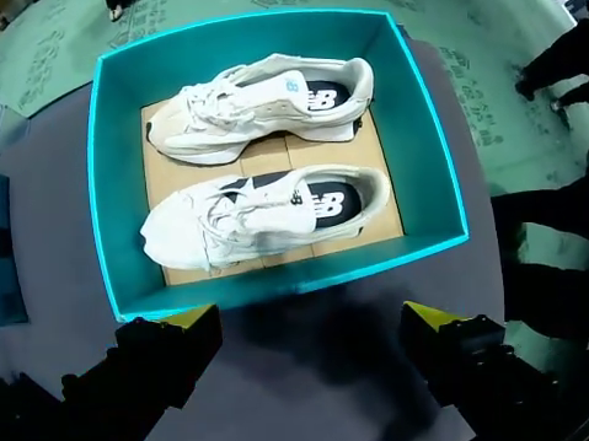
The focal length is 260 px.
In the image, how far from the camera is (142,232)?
10.43 inches

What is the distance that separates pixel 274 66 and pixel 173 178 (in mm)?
199

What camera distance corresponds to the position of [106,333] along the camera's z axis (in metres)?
0.31

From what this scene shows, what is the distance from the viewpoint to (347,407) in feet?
1.14

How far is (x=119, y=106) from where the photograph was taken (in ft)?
0.84

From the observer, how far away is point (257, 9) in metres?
1.19

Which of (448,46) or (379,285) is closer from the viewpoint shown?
(379,285)

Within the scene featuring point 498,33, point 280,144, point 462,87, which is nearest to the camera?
point 280,144

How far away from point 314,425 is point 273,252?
32.8 cm

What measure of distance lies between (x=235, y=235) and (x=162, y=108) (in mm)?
183

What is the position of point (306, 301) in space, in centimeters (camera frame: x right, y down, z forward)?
(1.6, 11.4, 35.4)

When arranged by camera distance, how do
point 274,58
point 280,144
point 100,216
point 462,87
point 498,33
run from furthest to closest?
point 498,33 → point 462,87 → point 280,144 → point 274,58 → point 100,216

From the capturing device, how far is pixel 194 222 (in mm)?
255

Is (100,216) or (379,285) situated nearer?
(100,216)

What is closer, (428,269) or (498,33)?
(428,269)

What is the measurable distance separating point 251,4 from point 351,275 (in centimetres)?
172.8

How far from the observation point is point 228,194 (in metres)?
0.27

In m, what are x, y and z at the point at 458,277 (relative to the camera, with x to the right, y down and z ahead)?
(0.283, 0.101, 0.384)

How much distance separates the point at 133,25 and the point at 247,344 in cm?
194.9

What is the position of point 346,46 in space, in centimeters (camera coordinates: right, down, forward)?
(7.0, -24.8, 30.5)

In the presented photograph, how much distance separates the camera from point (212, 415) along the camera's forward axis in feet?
1.06

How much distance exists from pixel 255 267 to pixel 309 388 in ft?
0.70

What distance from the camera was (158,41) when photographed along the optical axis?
8.40 inches
